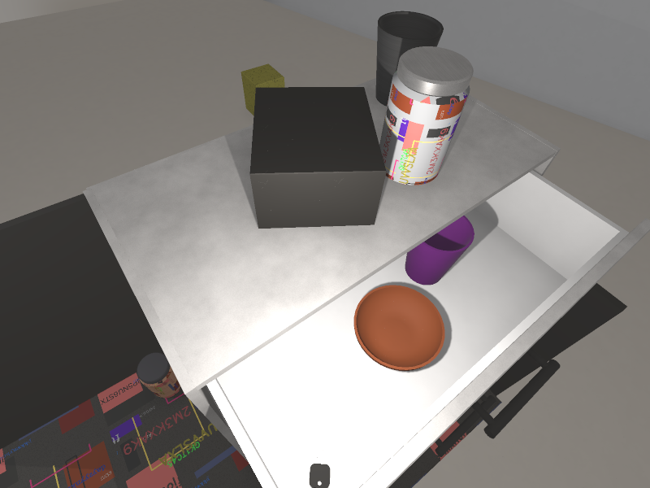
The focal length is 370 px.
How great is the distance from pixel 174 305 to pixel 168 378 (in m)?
0.566

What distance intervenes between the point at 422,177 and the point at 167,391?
0.742 m

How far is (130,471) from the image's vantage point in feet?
2.522

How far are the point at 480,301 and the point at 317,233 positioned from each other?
0.903 ft

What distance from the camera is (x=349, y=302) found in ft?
1.647

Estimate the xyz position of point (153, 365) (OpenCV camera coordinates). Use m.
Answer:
(-0.366, 0.260, 0.786)

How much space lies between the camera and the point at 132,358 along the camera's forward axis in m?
1.412

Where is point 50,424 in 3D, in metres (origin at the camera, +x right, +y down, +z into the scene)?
(-0.609, 0.400, 0.816)

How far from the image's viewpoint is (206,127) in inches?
103.61

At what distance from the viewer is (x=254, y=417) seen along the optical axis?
1.343 feet

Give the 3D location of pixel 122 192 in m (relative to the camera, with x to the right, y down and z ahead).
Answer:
(-0.223, -0.057, 0.404)

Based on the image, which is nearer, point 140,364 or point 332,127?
point 332,127

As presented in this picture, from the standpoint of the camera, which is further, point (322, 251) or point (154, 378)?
point (154, 378)

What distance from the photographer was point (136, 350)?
139.2 cm

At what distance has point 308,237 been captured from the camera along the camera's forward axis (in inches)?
14.83

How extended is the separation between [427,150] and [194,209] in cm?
25.4

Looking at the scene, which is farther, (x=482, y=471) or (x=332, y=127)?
(x=482, y=471)

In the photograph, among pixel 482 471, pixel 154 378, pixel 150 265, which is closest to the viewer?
pixel 150 265

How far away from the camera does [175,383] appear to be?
831 mm

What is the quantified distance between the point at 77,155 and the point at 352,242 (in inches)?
104.85

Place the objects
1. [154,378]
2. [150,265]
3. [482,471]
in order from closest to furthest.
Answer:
1. [150,265]
2. [154,378]
3. [482,471]

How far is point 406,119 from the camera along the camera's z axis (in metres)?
0.362

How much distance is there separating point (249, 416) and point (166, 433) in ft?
1.756
